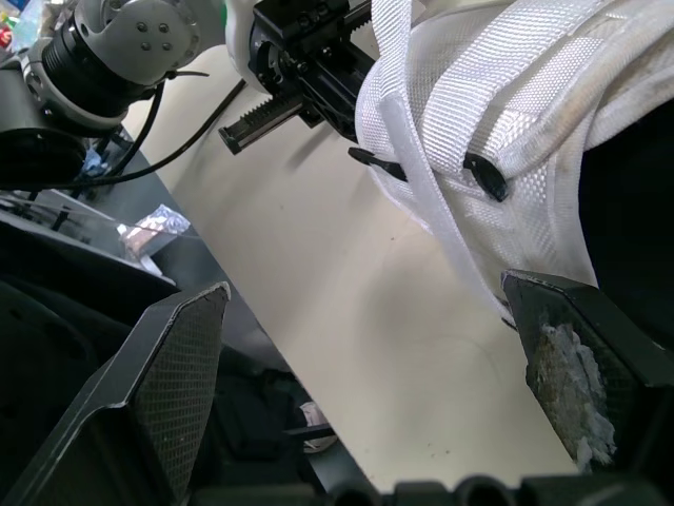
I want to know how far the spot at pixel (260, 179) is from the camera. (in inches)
The depth is 10.6in.
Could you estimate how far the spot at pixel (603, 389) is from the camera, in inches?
2.6in from the camera.
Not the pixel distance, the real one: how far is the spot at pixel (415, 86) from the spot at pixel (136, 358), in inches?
The distance is about 3.7in.
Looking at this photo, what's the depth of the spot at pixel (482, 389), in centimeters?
14.5cm or so.
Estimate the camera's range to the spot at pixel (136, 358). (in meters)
The spot at pixel (136, 358) sits about 0.066m away.
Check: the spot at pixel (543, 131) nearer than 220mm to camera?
yes
